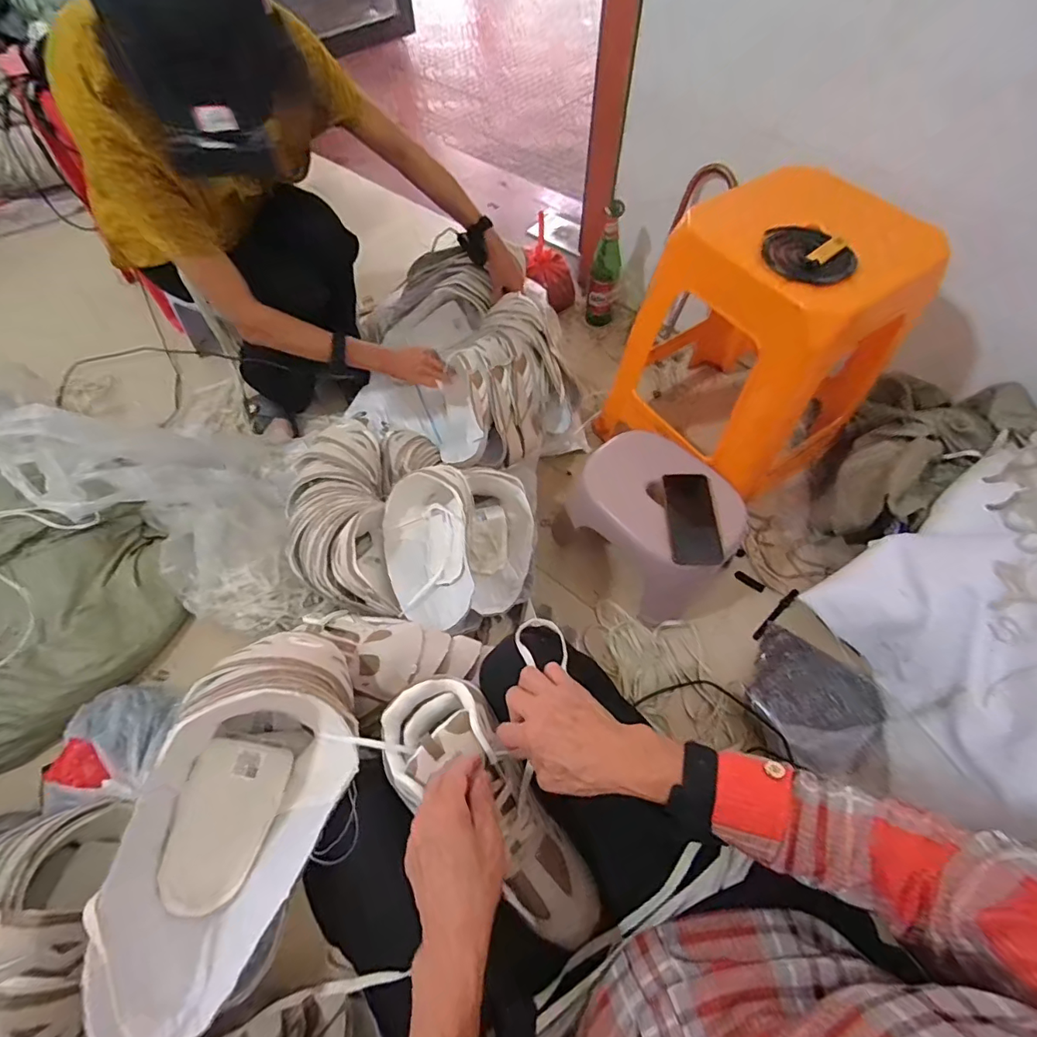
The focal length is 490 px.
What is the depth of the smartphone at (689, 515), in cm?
78.7
